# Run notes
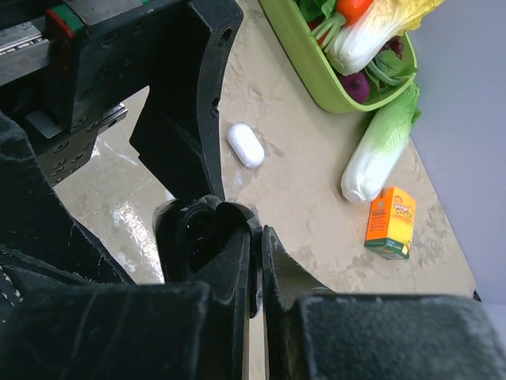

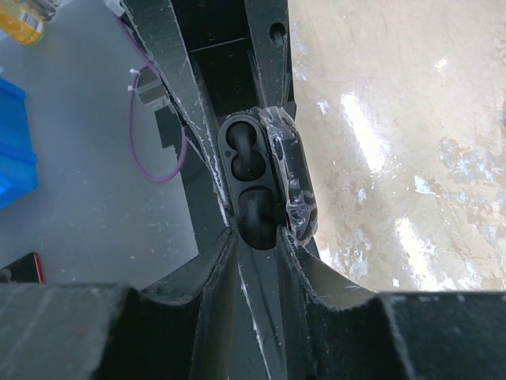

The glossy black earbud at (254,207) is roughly 0.017m across.
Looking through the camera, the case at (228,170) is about 0.148m away.
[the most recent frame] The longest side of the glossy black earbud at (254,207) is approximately 0.031m.
